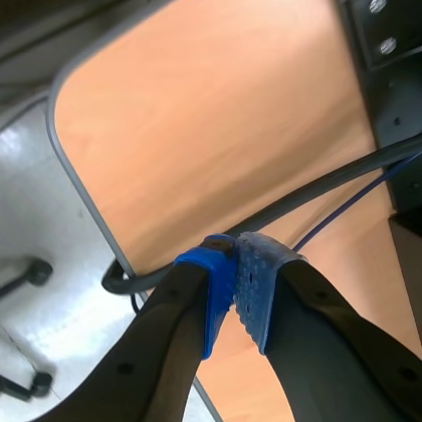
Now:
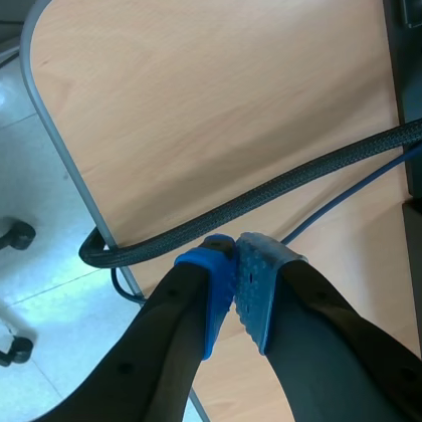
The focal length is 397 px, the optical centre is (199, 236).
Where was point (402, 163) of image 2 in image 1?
[383, 182]
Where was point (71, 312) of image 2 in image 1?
[92, 345]
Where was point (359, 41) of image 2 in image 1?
[332, 83]
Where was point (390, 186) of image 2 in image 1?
[375, 204]
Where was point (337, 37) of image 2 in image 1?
[312, 82]
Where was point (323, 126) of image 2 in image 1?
[308, 156]
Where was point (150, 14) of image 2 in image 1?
[152, 77]
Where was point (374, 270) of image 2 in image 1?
[370, 281]
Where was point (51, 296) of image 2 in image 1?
[72, 331]
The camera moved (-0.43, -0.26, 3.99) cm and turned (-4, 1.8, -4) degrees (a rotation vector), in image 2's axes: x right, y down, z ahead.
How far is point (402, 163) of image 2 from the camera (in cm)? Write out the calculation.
Match in image 1: (383, 182)
Lens distortion: small
With the camera's turn undone = (383, 182) rotated by (4, -1.8, 4) degrees = (374, 167)
Shift in x = 374 − 402 = -28 px
Pixels from centre = 374 − 199 = 175 px
Depth = (focal length × move right − pixels from centre × move ahead) ÷ shift = (397 × (-0.43) − 175 × 3.99) ÷ (-28) = (-170.71 − 698.25) ÷ (-28) = -868.96 ÷ (-28) = 31.0 cm
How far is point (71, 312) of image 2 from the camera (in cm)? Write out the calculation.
Match in image 1: (92, 345)
Lens distortion: small
With the camera's turn undone = (92, 345) rotated by (4, -1.8, 4) degrees = (74, 309)
Shift in x = 74 − 71 = 3 px, too small to triangulate
Depth by eye ≈ 125.6 cm
